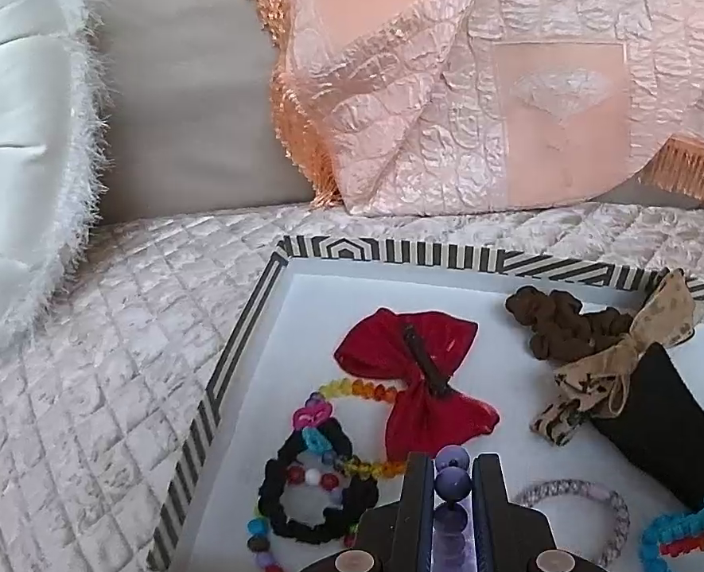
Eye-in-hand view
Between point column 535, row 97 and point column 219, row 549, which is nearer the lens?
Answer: The closer one is point column 219, row 549.
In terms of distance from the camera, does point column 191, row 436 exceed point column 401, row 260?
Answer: No.
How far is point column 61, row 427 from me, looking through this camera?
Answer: The depth is 29.7 cm.
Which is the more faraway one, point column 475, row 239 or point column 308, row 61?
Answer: Point column 475, row 239, by depth.
